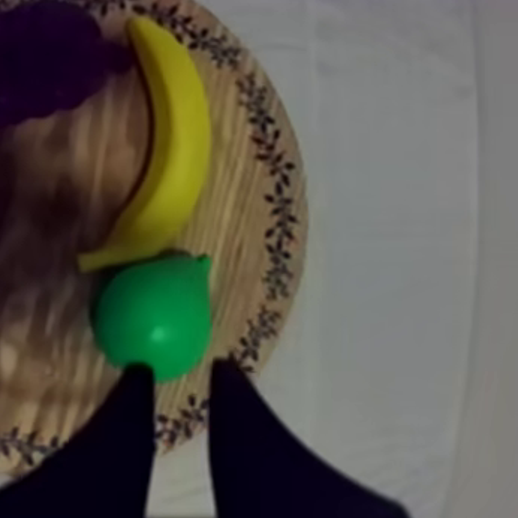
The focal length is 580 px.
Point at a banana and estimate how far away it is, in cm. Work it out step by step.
Pixel: (154, 216)
Opposite edges: (133, 261), (178, 43)
Size in pixels = sqrt((178 - 133)**2 + (261 - 43)**2) = 223 px
Physical size ~ 12.5 cm
Distance from the camera = focal length * physical size / size in pixels = 580 * 12.5 / 223 = 32.5 cm
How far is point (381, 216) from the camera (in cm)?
42.7
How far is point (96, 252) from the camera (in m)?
0.317
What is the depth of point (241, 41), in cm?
35.6
